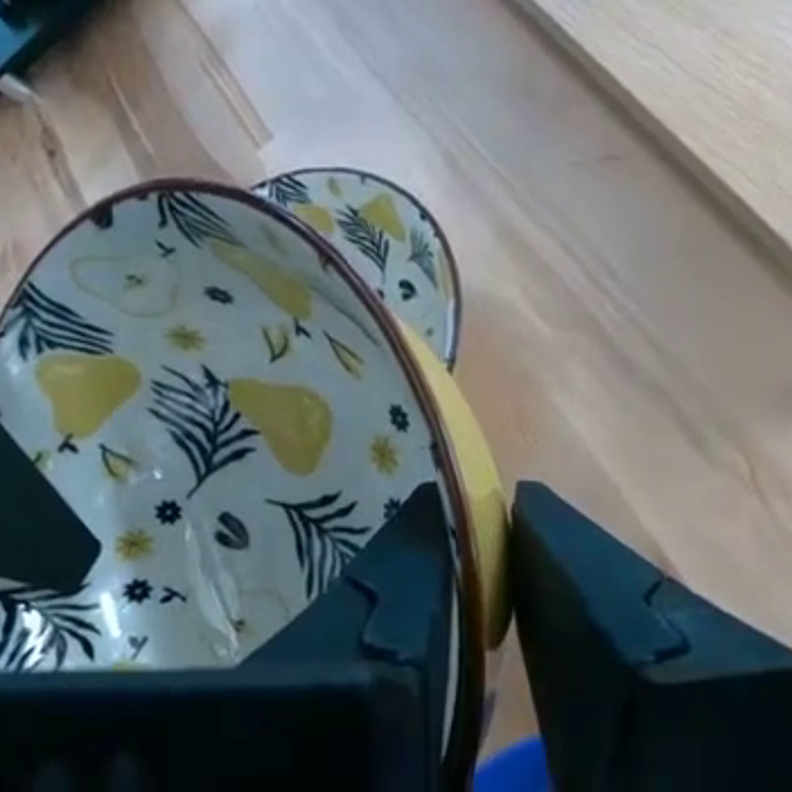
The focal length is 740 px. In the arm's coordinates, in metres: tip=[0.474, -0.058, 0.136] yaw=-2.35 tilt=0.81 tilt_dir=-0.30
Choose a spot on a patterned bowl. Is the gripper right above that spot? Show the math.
Patterned bowl: pixel (204, 384)
Going straight down, the gripper lands at: (648, 584)
Error right in the image ≈ -0.062 m
Error up in the image ≈ 0.031 m
Image right, in the arm's axes = (cos(yaw), sin(yaw)) = (cos(-2.35), sin(-2.35)) = (-0.703, -0.711)
Image up, in the arm's axes = (-sin(yaw), cos(yaw)) = (0.711, -0.703)
Move = error right × image right + error up × image up = -0.062 × (-0.703, -0.711) + 0.031 × (0.711, -0.703) = (0.066, 0.022) m
New position = tip + move = (0.474, -0.058) + (0.066, 0.022) = (0.540, -0.036) m
Length of the move = √(0.066² + 0.022²) = 0.070 m
Lined up (within 0.02 m)? 0.070 ≥ 0.02, so no
